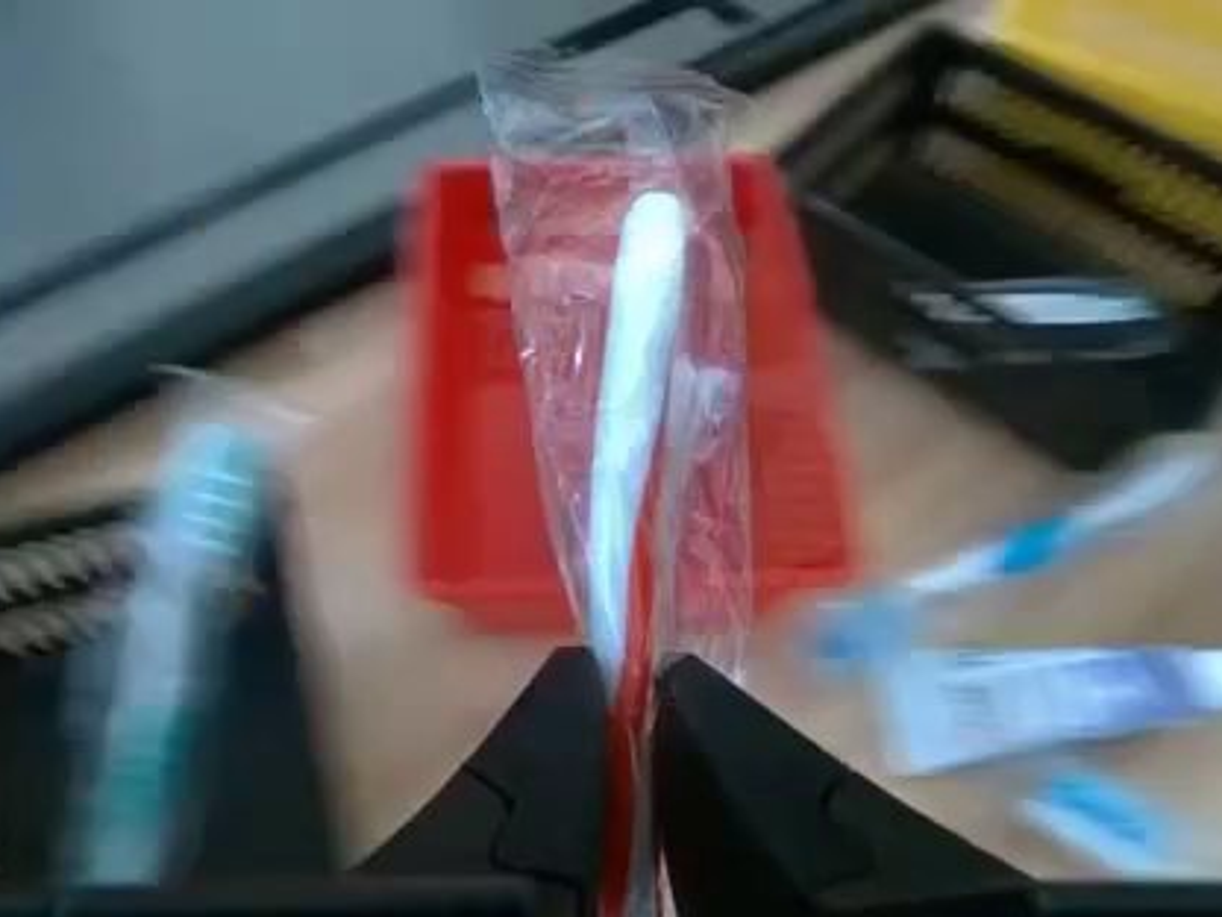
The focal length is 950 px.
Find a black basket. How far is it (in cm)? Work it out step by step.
Pixel: (988, 186)
Opposite edges: (943, 383), (1110, 109)
Size in the image = √((1110 - 943)² + (383 - 109)²) = 321 px
True size ≈ 11.3 cm
Distance from the camera = focal length × true size / size in the image = 950 × 11.3 / 321 = 33.4 cm
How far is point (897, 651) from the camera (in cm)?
27.6
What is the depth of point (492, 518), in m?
0.30
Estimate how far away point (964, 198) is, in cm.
36.7
